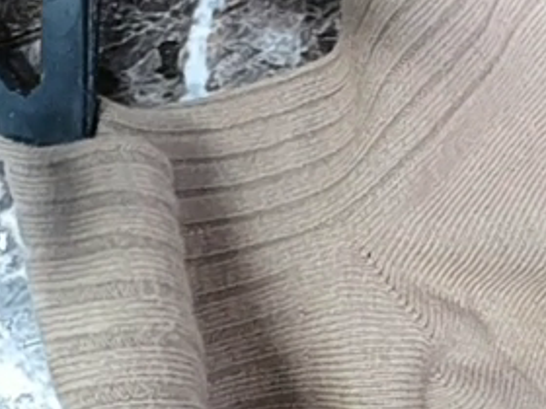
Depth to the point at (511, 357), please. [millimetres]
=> 112 mm
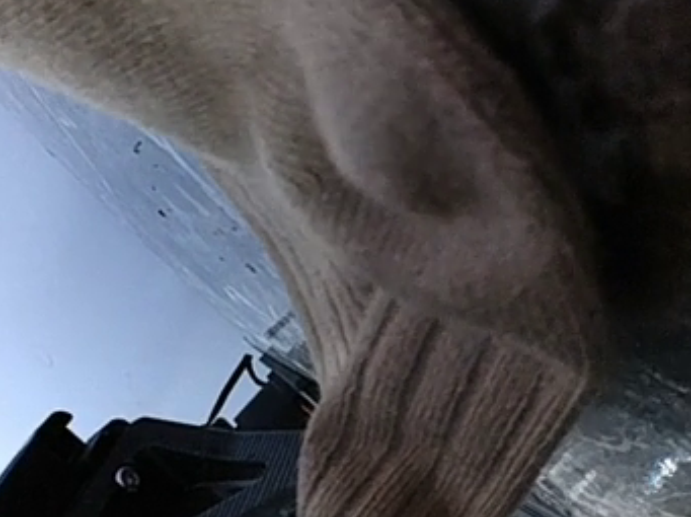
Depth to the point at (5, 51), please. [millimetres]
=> 67 mm
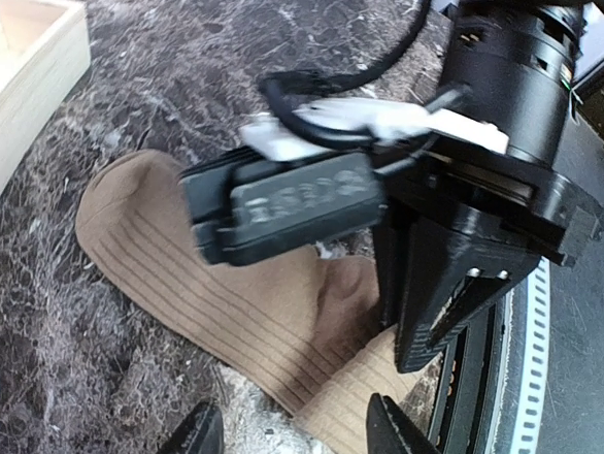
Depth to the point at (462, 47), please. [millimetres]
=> 106 mm
